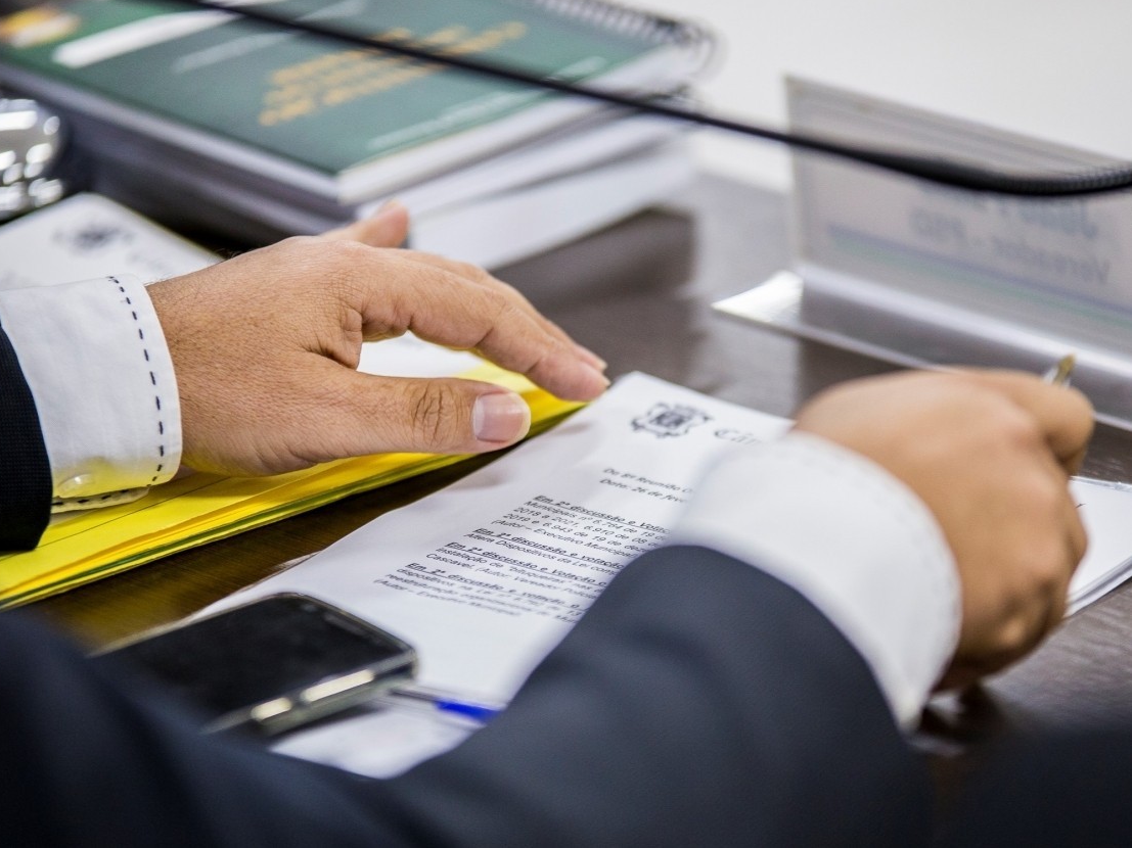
is the camera less than 1000mm away from the white printed document at (530,534) Answer: Yep.
Looking at this photo, would you say the white shirt cuff at (840,552) is nearer to the camera than the yellow paper? Answer: Yep.
Depth-wise, the spot at pixel (60,318) or the blue and white pen: which comes first? Answer: The blue and white pen.
Report the depth value at the black smartphone. Answer: Approx. 657mm.
What is the Euclidean distance between the black smartphone at (271,663) and the spot at pixel (540,719)? Answer: Approx. 117mm.
